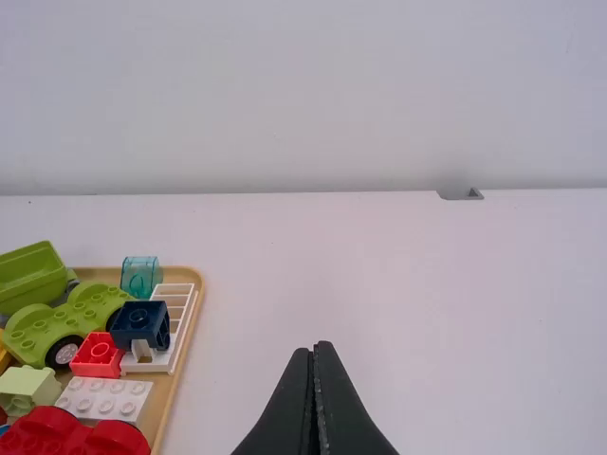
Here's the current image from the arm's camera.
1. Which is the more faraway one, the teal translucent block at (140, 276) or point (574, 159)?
point (574, 159)
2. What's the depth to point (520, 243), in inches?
18.1
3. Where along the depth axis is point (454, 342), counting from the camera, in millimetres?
332
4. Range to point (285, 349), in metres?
0.324
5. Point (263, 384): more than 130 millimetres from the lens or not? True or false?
true
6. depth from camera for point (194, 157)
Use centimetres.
56.0
